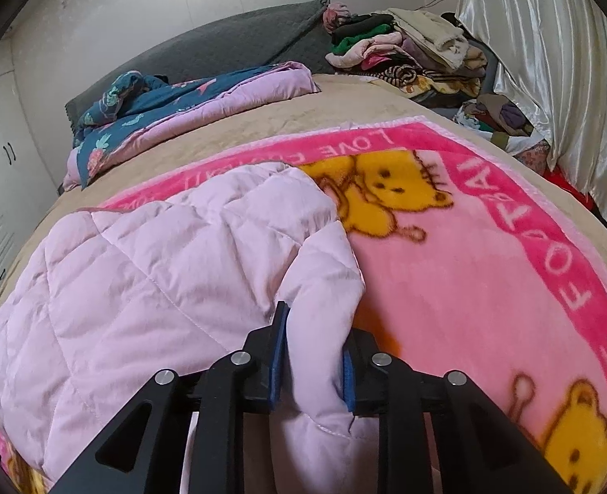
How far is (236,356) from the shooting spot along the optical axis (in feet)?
0.254

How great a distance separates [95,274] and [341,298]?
0.520 ft

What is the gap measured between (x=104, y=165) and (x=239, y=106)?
2.223ft

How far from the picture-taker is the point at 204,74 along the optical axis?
128.6cm

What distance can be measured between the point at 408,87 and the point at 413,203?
118.9cm

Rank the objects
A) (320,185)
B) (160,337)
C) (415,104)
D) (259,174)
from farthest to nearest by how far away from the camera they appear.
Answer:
(415,104)
(320,185)
(259,174)
(160,337)

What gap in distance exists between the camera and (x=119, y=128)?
82.8 cm

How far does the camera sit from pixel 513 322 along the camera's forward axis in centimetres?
13.3

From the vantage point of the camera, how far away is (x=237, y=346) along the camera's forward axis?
11.7 centimetres

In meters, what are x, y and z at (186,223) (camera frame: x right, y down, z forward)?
(-0.080, -0.016, 0.157)

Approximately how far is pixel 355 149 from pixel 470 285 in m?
0.285

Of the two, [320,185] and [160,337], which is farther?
[320,185]

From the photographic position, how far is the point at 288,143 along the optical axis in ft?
1.434

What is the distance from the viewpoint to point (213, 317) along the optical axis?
122 mm

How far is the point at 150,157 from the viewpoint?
73.9 cm

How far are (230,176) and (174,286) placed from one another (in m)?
0.106

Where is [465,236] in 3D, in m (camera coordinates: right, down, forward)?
(0.155, -0.010, 0.204)

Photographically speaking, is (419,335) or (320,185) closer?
(419,335)

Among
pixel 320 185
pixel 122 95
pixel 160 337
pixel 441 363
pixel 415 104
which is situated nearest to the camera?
pixel 160 337

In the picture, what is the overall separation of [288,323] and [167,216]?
12.7cm

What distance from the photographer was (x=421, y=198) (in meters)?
0.257

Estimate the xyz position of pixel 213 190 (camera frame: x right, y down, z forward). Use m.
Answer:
(-0.071, -0.044, 0.186)

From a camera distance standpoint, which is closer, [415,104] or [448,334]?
[448,334]
